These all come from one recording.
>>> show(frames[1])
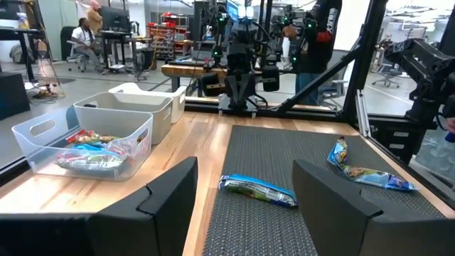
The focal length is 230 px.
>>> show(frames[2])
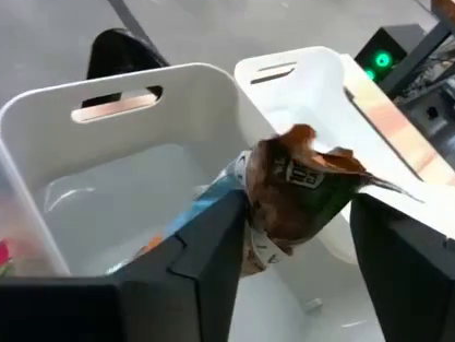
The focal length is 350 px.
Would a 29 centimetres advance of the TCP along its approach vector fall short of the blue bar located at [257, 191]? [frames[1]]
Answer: No
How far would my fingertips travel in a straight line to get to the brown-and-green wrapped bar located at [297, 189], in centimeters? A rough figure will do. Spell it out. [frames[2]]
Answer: Two centimetres
